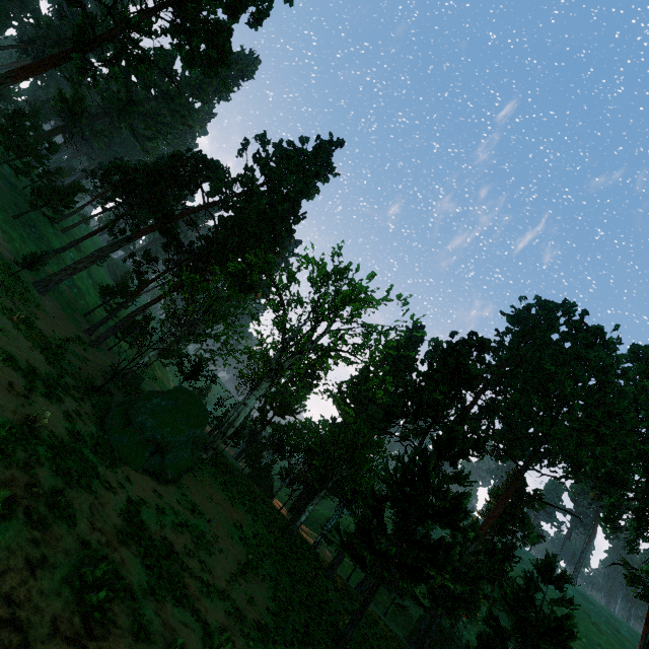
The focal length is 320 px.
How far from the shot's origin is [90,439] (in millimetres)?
15383

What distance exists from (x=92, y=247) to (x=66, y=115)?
80.3 ft

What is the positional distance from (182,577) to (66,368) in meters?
18.0

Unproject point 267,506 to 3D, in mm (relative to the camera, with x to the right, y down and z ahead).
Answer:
(-4558, 14479, 25812)

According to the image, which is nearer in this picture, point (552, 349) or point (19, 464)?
point (19, 464)

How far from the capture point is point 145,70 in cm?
2386

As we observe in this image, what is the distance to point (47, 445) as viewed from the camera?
11258 millimetres

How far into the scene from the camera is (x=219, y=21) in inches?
919

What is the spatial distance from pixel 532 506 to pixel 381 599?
2241 centimetres

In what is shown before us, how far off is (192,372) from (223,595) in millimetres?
28837

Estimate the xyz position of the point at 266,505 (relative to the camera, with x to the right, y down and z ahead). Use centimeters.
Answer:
(-466, 1446, 2592)

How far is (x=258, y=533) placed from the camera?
832 inches

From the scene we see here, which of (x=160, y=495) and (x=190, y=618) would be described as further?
(x=160, y=495)

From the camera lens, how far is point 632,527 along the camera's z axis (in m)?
25.5

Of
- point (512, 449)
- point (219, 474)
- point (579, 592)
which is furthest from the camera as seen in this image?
point (579, 592)

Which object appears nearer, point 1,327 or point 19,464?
point 19,464

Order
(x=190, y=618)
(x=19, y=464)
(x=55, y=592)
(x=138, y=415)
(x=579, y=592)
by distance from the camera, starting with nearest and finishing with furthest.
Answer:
(x=55, y=592), (x=19, y=464), (x=190, y=618), (x=138, y=415), (x=579, y=592)

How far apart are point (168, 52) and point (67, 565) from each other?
91065 millimetres

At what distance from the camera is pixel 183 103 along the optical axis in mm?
71938

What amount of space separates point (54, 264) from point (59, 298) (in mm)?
8863

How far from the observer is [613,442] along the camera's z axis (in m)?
39.6

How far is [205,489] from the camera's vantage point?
71.3ft

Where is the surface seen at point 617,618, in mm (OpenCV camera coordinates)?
(67335, 67569, 74688)
